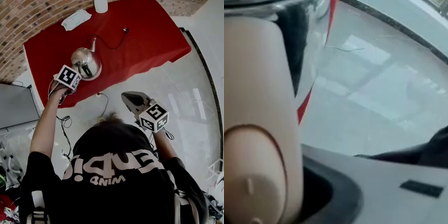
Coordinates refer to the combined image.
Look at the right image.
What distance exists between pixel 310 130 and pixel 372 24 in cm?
141.6

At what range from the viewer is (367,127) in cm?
134.4

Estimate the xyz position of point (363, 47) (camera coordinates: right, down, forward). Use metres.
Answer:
(0.304, -0.602, 1.556)

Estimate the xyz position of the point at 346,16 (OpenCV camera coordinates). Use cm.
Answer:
(19.0, -98.7, 158.0)

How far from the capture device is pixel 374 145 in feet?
4.408

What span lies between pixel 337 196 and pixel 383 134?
1408 millimetres

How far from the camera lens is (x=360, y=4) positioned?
5.455 feet

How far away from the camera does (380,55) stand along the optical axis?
163.5 cm

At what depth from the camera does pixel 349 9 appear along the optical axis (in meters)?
1.645

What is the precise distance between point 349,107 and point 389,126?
41.2 centimetres

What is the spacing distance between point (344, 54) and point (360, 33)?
40.4 cm

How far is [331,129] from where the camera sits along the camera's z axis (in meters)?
1.184

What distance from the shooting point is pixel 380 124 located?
141.1 cm

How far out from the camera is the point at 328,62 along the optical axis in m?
1.301

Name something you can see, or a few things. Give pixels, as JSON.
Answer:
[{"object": "beige handle", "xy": [237, 107]}]
